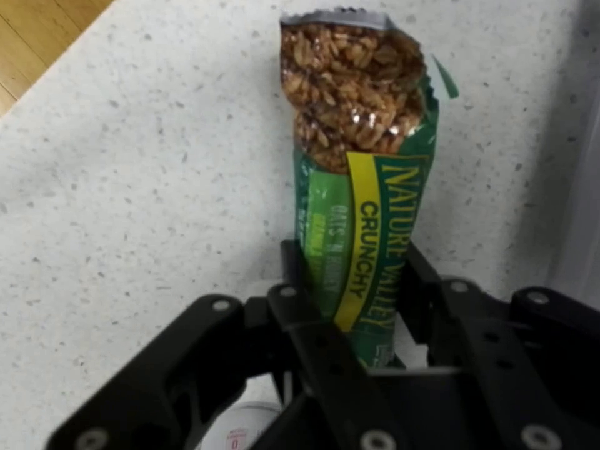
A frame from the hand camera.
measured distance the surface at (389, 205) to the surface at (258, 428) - 12 centimeters
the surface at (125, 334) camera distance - 20 centimeters
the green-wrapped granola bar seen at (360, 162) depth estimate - 13 centimeters
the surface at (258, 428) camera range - 20 centimeters
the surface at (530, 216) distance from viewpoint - 17 centimeters
